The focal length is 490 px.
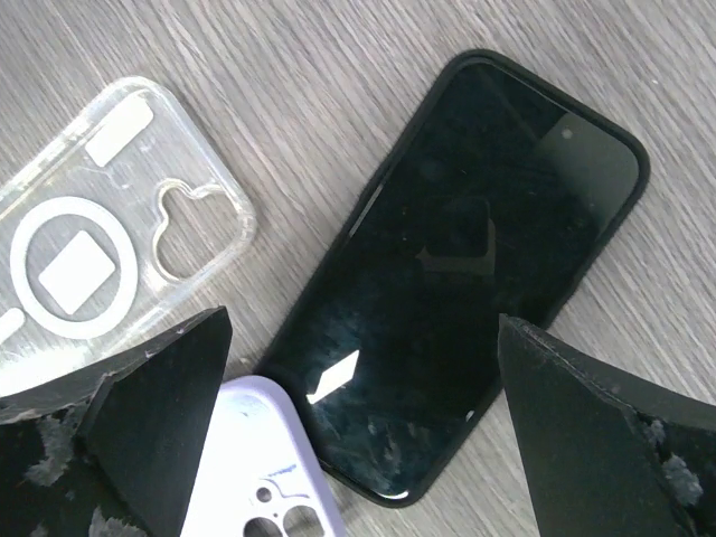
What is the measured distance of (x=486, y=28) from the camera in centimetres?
16.3

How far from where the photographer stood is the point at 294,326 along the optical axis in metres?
0.17

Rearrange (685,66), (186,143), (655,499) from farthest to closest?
(186,143) → (685,66) → (655,499)

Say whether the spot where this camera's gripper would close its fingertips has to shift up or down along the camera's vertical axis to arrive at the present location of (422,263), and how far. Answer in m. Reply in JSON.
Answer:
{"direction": "up", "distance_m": 0.019}

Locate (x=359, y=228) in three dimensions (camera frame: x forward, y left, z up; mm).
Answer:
(166, -1, 14)

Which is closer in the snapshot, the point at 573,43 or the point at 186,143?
the point at 573,43

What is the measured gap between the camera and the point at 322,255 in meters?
0.18

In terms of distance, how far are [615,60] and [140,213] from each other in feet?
0.58

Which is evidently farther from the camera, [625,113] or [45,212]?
[45,212]

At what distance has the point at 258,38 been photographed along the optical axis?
0.575ft

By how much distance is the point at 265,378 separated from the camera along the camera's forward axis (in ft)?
0.56

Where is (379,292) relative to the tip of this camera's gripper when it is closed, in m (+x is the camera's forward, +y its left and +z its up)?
(0.017, -0.007, 0.009)

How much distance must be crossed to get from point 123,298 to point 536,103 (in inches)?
6.59

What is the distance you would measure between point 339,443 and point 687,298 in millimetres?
130

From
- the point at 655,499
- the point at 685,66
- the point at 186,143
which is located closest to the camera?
the point at 655,499

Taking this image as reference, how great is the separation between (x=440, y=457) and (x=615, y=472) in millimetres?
96

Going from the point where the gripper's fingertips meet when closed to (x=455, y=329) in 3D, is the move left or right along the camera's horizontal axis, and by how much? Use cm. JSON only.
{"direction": "right", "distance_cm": 3.2}

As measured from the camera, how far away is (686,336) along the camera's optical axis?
16.1 cm

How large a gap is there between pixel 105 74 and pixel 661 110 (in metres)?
0.20

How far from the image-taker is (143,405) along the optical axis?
98mm

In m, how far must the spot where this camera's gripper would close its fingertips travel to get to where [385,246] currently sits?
0.03

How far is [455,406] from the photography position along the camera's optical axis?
0.17 m

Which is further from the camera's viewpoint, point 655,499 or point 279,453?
point 279,453

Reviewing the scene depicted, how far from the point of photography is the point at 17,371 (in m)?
0.20

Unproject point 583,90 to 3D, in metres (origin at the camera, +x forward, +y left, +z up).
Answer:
(0.159, -0.076, 0.060)

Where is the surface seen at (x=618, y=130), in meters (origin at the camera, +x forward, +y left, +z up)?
(0.149, -0.082, 0.044)
